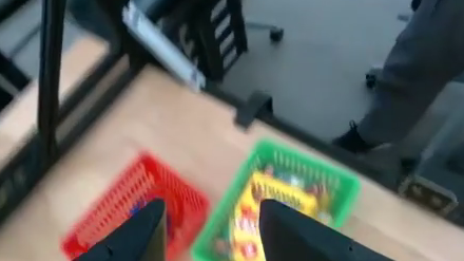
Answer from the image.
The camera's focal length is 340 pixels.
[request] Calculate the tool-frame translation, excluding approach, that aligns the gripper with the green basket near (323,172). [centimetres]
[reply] right 13.2 centimetres, down 8.6 centimetres
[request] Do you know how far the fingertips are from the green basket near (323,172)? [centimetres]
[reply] ~27.4 centimetres
